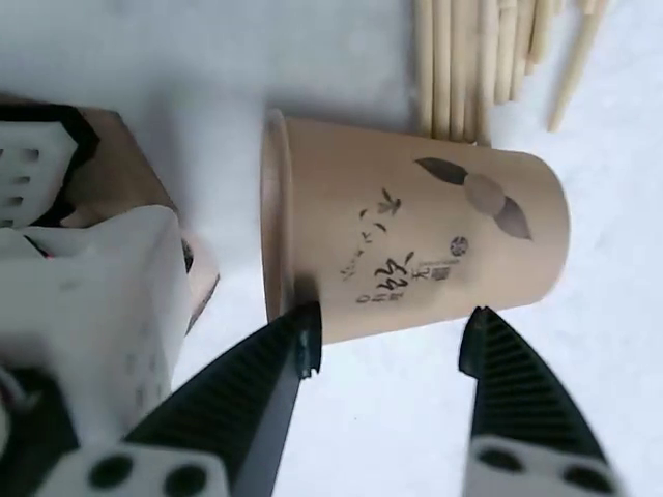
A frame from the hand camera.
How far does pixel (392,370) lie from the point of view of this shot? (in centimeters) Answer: 23.4 cm
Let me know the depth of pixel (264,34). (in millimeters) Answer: 154 mm
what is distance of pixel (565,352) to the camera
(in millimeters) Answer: 253 mm
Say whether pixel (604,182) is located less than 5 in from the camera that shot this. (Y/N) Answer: N
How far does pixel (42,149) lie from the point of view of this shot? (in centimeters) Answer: 14.0 cm
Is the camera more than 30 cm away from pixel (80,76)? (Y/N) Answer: N
